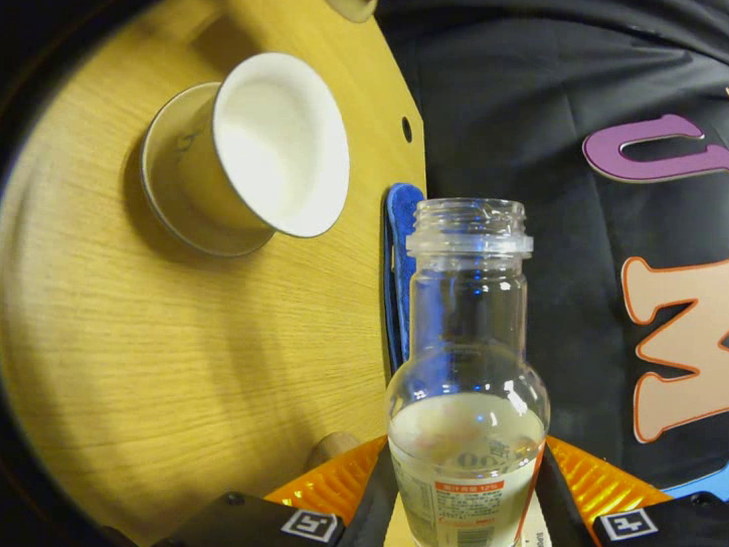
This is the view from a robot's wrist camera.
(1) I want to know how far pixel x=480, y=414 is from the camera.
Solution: around 86 mm
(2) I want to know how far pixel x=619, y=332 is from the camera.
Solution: around 401 mm
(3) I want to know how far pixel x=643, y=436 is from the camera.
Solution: around 319 mm
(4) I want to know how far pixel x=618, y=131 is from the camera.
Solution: around 474 mm
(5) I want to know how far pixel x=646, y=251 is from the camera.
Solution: around 405 mm
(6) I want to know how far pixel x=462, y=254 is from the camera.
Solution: around 90 mm
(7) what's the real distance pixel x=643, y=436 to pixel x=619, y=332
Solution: around 228 mm
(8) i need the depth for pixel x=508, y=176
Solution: around 584 mm
